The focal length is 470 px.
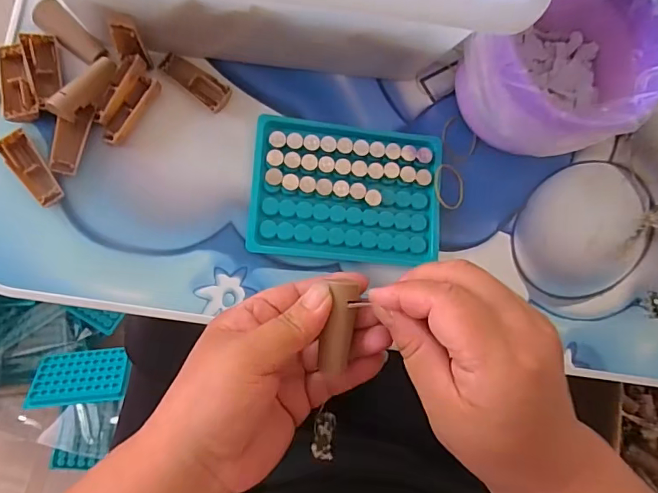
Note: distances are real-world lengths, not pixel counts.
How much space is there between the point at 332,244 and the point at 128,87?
0.555 ft

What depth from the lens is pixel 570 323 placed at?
0.354m

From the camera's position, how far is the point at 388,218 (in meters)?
0.332

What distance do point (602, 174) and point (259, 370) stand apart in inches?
12.19

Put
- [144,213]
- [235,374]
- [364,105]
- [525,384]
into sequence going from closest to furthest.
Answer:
[525,384] → [235,374] → [144,213] → [364,105]

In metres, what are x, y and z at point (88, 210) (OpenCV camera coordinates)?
(-0.157, -0.023, 0.297)

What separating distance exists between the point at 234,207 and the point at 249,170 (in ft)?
0.089

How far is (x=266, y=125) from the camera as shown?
1.047 feet

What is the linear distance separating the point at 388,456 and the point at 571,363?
0.148m

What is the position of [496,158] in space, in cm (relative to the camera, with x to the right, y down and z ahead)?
(12.3, -6.5, 36.0)

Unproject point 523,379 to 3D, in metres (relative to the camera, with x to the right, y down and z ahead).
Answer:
(0.078, 0.054, 0.198)

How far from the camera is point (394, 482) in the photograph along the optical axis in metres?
0.339

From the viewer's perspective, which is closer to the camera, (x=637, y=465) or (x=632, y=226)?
(x=632, y=226)

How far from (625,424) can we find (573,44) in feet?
1.495

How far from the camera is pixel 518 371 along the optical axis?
198mm

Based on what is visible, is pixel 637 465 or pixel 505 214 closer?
pixel 505 214

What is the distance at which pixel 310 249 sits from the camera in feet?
1.046

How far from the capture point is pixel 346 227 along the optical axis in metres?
0.324

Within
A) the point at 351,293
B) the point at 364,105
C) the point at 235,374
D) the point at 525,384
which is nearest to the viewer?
the point at 525,384

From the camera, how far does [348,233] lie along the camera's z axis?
0.324 m

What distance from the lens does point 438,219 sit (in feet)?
1.107

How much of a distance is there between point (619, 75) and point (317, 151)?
8.10 inches

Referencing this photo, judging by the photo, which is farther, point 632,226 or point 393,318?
point 632,226
